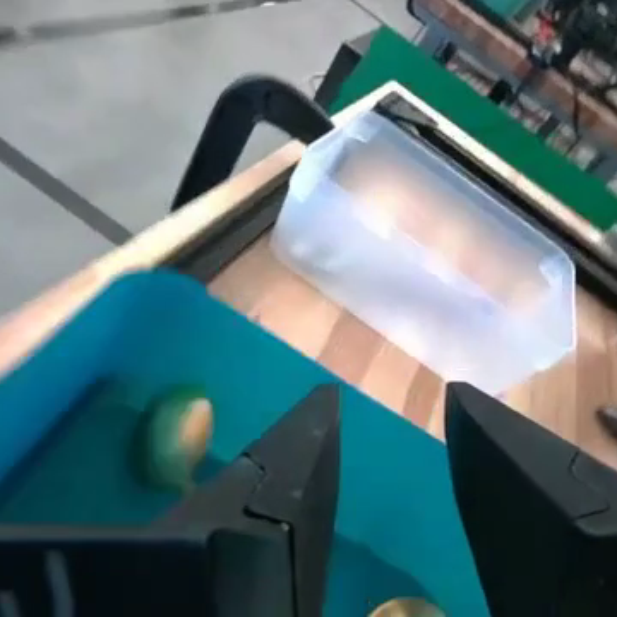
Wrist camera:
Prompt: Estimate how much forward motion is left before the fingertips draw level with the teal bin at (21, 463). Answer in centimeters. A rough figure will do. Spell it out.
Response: Six centimetres.

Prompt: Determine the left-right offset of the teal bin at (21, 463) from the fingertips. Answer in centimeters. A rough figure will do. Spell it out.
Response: Left: twelve centimetres.

